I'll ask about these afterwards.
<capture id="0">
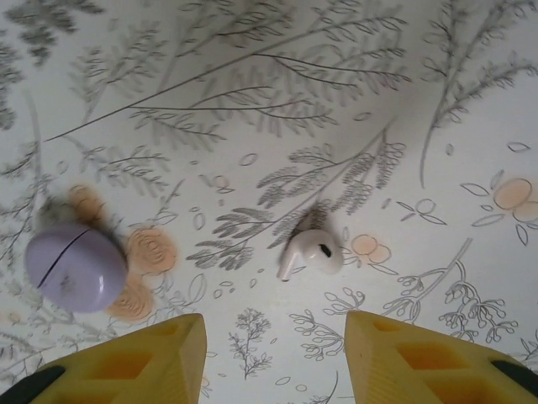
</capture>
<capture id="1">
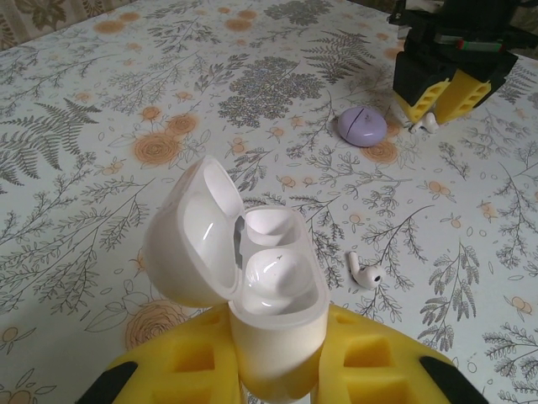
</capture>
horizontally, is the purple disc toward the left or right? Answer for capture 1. Right.
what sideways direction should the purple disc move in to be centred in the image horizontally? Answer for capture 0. Right.
